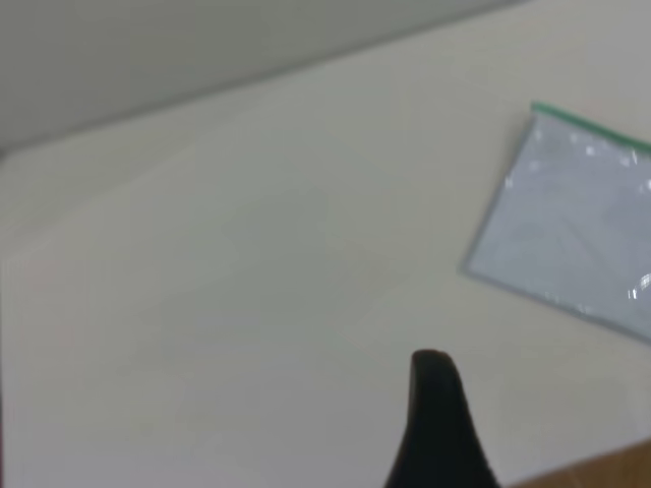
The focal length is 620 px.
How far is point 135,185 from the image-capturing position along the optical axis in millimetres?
764

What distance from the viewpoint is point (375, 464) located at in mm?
587

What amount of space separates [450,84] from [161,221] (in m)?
0.397

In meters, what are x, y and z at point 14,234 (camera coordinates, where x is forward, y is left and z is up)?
(0.746, 0.376, 0.020)

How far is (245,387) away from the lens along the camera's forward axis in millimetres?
633

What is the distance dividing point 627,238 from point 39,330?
64.1 centimetres

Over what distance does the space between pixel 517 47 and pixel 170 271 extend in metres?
0.523

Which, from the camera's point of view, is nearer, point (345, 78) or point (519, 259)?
point (519, 259)

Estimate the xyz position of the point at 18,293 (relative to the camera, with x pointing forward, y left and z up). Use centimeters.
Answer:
(70.8, 35.3, -4.7)

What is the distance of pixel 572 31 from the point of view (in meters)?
0.819

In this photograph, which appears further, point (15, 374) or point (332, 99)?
point (332, 99)

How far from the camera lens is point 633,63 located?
2.582ft

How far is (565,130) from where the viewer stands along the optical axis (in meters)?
0.742

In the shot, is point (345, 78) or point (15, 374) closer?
point (15, 374)

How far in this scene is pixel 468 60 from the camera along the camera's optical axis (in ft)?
2.661

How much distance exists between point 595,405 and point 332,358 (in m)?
0.256

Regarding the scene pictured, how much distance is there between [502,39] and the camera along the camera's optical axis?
0.823 meters

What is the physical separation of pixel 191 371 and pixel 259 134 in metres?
0.310

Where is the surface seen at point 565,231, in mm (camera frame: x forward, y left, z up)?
(682, -253, 22)

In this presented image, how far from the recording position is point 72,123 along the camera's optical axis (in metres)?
0.806

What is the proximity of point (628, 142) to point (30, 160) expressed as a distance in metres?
0.728
